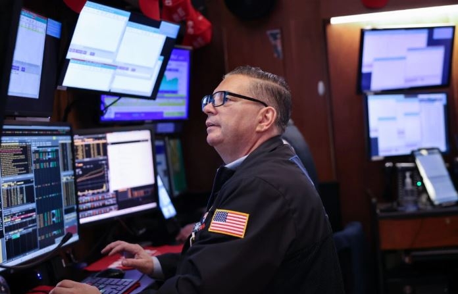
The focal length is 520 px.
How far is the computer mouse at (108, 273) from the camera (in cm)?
179.1
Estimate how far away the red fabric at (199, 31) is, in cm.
336.5
